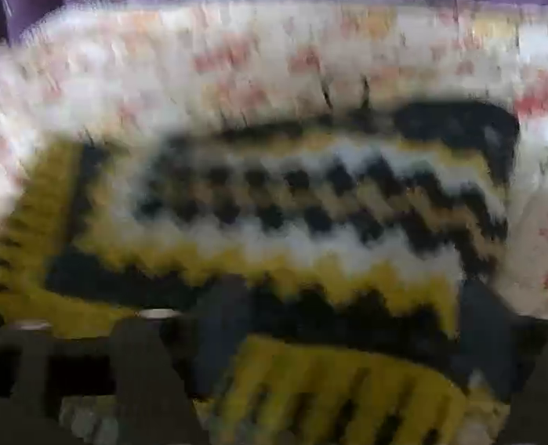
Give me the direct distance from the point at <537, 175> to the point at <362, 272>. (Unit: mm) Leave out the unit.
122
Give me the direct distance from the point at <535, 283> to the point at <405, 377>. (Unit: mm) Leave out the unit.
85
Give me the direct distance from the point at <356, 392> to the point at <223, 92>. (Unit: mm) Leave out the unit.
274
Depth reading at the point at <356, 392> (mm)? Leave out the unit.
151
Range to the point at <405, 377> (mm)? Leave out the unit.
150
